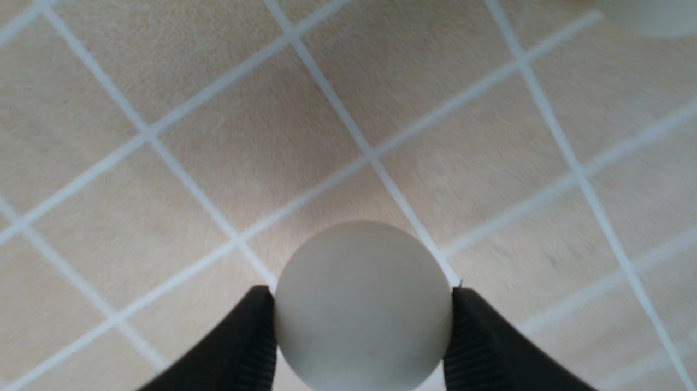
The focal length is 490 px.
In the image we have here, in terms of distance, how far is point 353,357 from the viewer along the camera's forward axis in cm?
9.8

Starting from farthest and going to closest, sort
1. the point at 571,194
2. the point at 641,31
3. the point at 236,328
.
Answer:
the point at 571,194 > the point at 641,31 > the point at 236,328

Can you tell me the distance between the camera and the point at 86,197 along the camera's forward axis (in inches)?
5.61

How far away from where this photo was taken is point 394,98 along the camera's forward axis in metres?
0.136

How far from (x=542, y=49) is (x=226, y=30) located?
0.275 ft

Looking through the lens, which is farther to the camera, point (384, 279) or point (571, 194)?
point (571, 194)

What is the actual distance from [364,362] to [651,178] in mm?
108

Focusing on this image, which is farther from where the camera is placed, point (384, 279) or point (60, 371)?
point (60, 371)

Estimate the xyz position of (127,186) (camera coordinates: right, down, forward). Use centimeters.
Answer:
(-6.3, -0.2, 14.2)

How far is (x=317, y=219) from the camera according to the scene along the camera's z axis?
147mm

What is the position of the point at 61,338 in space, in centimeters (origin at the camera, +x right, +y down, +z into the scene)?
(-9.1, 4.6, 15.8)

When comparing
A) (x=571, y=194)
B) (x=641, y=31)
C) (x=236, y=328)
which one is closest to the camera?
(x=236, y=328)

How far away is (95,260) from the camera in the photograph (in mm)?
149

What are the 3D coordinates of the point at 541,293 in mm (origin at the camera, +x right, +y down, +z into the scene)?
(62, 32, 159)

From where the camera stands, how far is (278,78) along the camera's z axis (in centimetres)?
13.3

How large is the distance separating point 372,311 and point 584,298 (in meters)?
0.097

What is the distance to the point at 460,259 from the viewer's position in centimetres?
15.4

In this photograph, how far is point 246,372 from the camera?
0.299ft

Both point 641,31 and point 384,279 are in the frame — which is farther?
point 641,31

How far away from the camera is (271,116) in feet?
0.449

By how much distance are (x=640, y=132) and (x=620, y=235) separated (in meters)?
0.033

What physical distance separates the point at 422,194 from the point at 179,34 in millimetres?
79

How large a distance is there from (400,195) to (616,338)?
0.092 m
